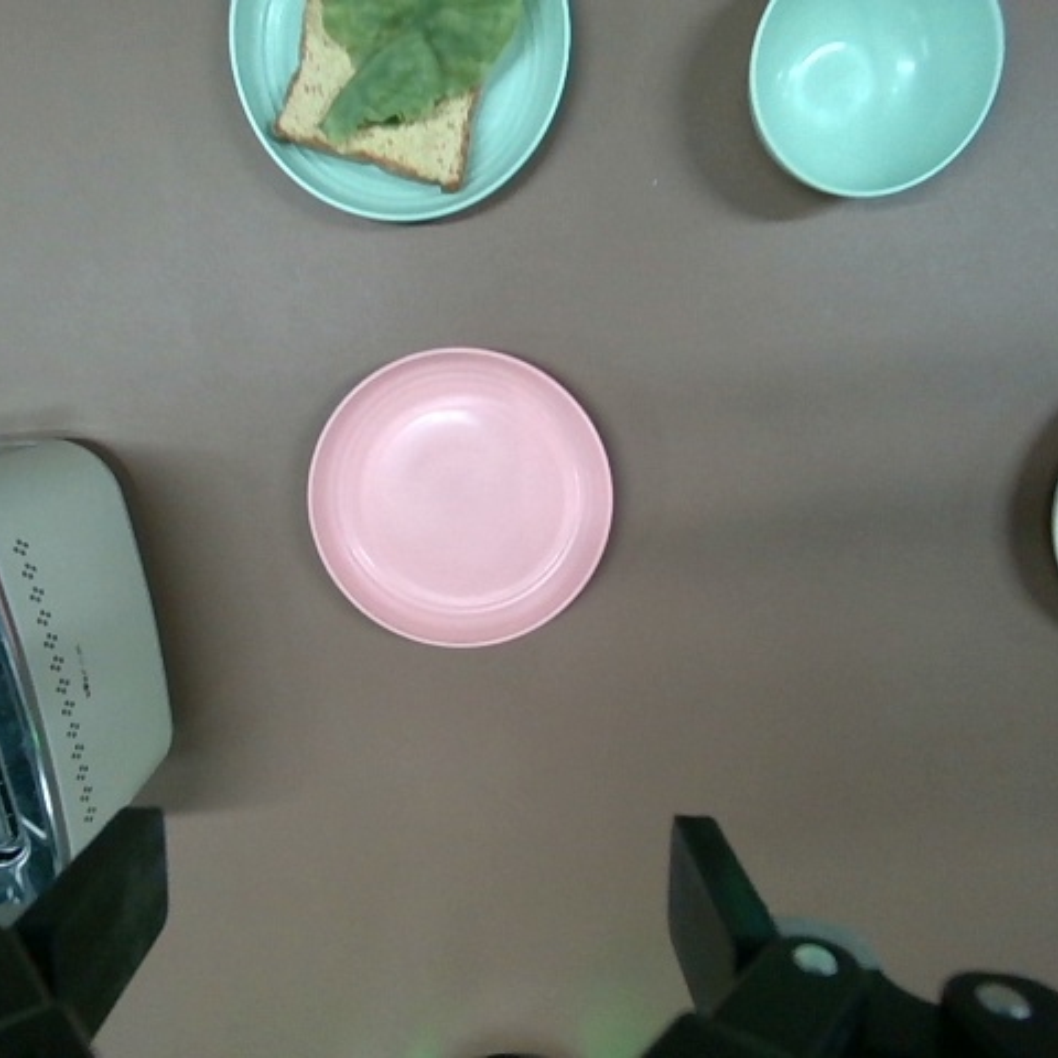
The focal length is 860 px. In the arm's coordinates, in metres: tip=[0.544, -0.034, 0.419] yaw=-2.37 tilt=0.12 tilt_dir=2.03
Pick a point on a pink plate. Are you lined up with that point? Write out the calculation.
Pink plate: at (457, 497)
Going straight down, the gripper lands at: (482, 503)
Error right in the picture ≈ -0.017 m
Error up in the picture ≈ 0.005 m
Picture right, in the arm's axes = (cos(yaw), sin(yaw)) = (cos(-2.37), sin(-2.37)) = (-0.717, -0.697)
Picture up, in the arm's axes = (-sin(yaw), cos(yaw)) = (0.697, -0.717)
Move = error right * picture right + error up * picture up = -0.017 * (-0.717, -0.697) + 0.005 * (0.697, -0.717) = (0.016, 0.008) m
New position = tip + move = (0.544, -0.034) + (0.016, 0.008) = (0.560, -0.026) m
Length of the move = sqrt(0.016^2 + 0.008^2) = 0.018 m
Lined up (within 0.02 m)? 0.018 < 0.02, so yes
